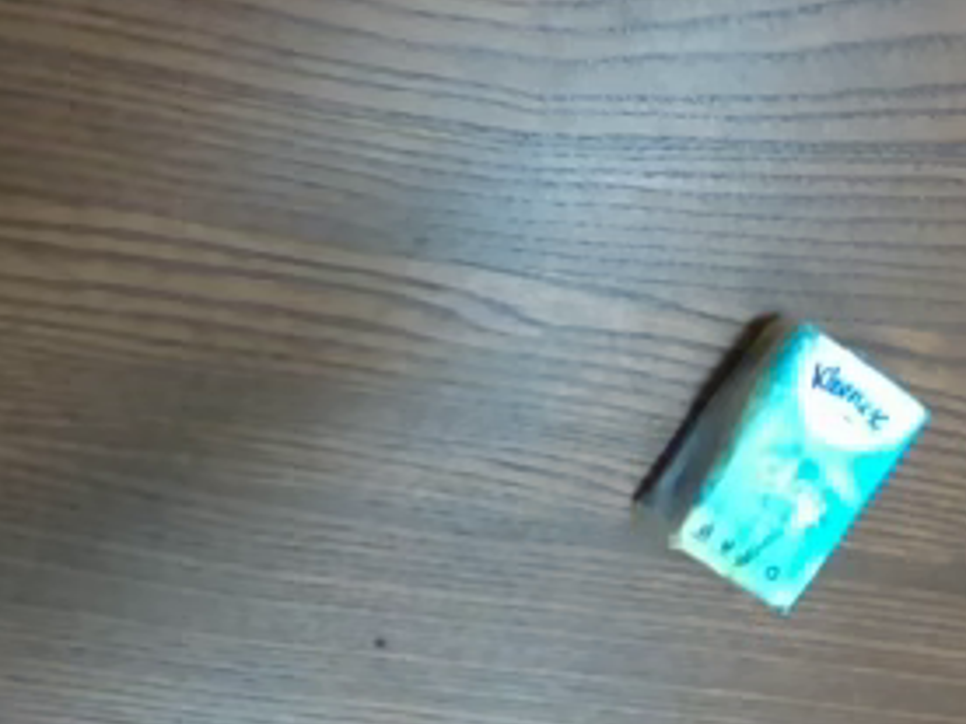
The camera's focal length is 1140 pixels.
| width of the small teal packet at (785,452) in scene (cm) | 5 |
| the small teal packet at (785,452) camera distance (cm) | 32 |
